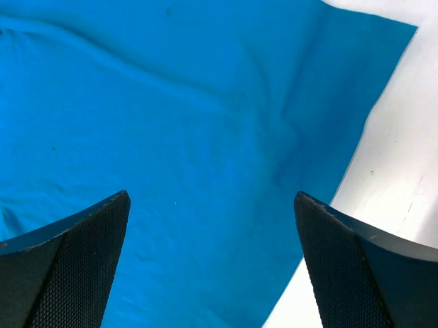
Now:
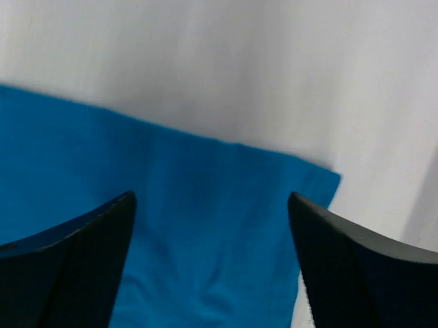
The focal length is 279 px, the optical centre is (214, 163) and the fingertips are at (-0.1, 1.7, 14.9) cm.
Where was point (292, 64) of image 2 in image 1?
out of view
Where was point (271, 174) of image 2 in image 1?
[346, 30]
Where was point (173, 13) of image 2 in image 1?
out of view
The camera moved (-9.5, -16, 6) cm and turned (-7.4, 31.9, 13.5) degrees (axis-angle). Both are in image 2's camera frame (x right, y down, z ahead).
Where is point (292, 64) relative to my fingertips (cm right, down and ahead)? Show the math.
Match in image 1: out of view, so can't triangulate
Depth by eye: about 16.9 cm
Right of the camera = (x - centre x) * depth / focal length = (292 - 214) * 16.9 / 279 = 4.7 cm
Down from the camera = (y - centre y) * depth / focal length = (64 - 163) * 16.9 / 279 = -6.0 cm
Offset = (right, down, depth) - fingertips = (4.7, -6.0, 16.9) - (-0.1, 1.7, 14.9) = (4.8, -7.7, 2.0) cm
Between the fingers? no
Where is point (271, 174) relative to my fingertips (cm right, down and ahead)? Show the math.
Match in image 1: (346, 30)
Lens distortion: small
Corrected for the turn = (346, 30) rotated by (7.4, -31.9, -13.5) degrees = (148, -16)
Shift in y = -16 - 174 = -190 px
Pixels from centre = -16 - 163 = -179 px
Depth = (focal length * move down - pixels from centre * move ahead) / shift = (279 * (-16) - (-179) * 6) / (-190) = (-4464 - (-1074)) / (-190) = -3390 / (-190) = 17.8 cm
Right of the camera = (x - centre x) * depth / focal length = (271 - 214) * 17.8 / 279 = 3.6 cm
Down from the camera = (y - centre y) * depth / focal length = (174 - 163) * 17.8 / 279 = 0.7 cm
Offset = (right, down, depth) - fingertips = (3.6, 0.7, 17.8) - (-0.1, 1.7, 14.9) = (3.7, -1.0, 2.9) cm
Between the fingers? no
